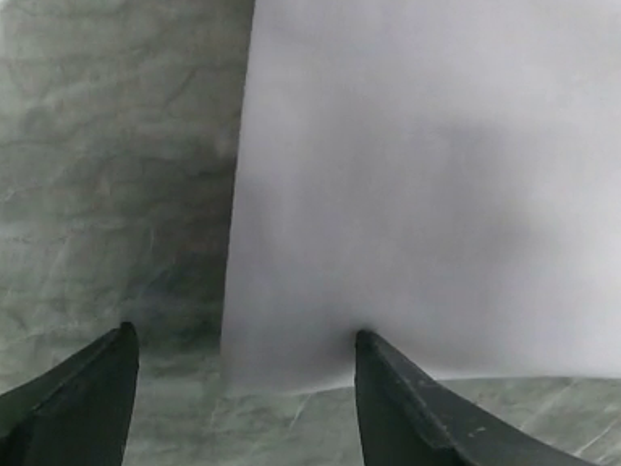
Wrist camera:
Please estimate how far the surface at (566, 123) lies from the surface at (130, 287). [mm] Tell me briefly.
The straight-line distance between the surface at (566, 123) and the surface at (130, 287) is 101 mm.
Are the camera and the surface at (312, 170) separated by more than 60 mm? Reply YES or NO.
YES.
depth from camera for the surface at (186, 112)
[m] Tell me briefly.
The surface at (186, 112) appears at a camera distance of 0.122 m.
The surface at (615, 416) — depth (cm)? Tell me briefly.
From where the picture was taken, the surface at (615, 416) is about 20.5 cm away.
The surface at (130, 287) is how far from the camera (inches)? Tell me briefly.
The estimated depth of the surface at (130, 287) from the camera is 5.5 in.
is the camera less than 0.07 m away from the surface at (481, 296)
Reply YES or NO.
NO.
